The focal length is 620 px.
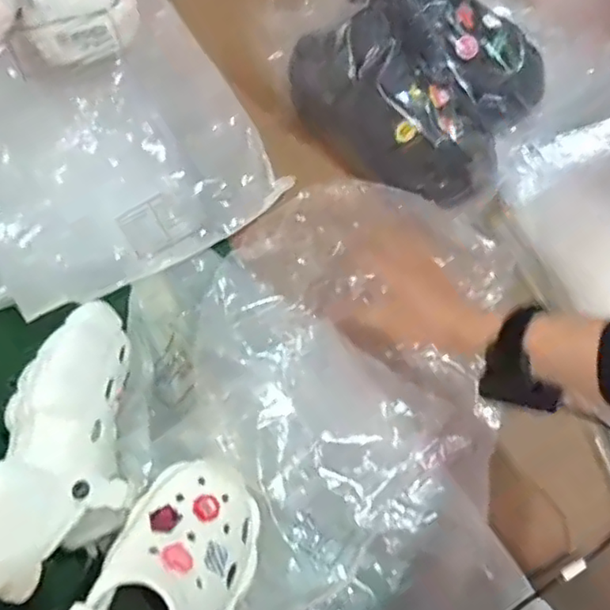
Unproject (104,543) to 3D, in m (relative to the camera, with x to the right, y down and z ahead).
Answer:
(-0.185, 0.221, 0.597)

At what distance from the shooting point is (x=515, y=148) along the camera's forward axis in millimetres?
714

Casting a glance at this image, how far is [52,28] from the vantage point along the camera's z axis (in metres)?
0.657

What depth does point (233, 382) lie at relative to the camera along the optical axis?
0.626m

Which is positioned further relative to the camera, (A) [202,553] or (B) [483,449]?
(B) [483,449]

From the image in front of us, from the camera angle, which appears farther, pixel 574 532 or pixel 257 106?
pixel 257 106

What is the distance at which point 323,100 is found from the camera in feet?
2.374

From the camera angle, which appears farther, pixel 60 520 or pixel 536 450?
pixel 536 450

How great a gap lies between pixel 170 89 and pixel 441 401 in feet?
1.578

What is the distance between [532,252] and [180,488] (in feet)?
1.452

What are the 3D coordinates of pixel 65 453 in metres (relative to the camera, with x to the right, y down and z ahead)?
(-0.196, 0.122, 0.533)

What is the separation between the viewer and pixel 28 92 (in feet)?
2.173

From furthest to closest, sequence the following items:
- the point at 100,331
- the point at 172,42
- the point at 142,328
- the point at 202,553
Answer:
the point at 172,42
the point at 142,328
the point at 100,331
the point at 202,553

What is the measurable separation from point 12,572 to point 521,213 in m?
0.593

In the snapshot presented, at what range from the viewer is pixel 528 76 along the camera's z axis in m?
0.670

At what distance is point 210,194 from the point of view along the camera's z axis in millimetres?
701

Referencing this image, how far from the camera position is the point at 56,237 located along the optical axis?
671mm

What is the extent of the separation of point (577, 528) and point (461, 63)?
508 millimetres

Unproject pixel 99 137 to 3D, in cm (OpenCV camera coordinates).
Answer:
(-21.4, -17.6, 67.3)

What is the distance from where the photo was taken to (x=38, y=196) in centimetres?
67.0

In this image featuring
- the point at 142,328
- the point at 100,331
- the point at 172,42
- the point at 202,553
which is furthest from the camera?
the point at 172,42

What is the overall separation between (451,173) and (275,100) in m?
0.243

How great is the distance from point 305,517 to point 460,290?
28.4cm
